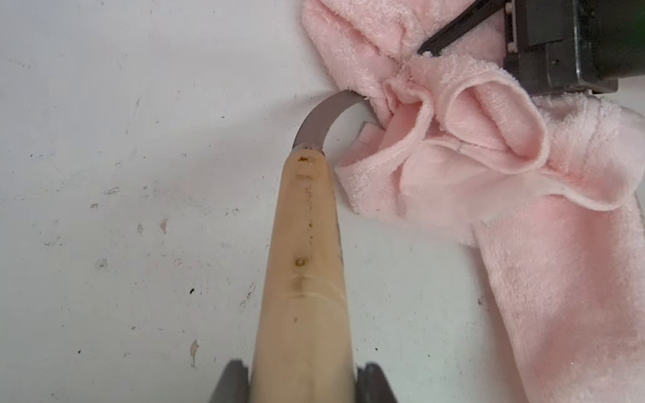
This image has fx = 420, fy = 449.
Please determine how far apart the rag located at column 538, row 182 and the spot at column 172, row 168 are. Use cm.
It comes to 19.7 cm.
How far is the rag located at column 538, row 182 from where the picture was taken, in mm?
Around 222 mm.
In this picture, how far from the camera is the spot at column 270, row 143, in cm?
Roughly 26.1 cm.
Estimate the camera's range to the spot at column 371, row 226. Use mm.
About 254 mm from the camera.
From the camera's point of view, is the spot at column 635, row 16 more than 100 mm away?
Yep.
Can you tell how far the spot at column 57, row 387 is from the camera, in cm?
Depth: 19.4 cm.
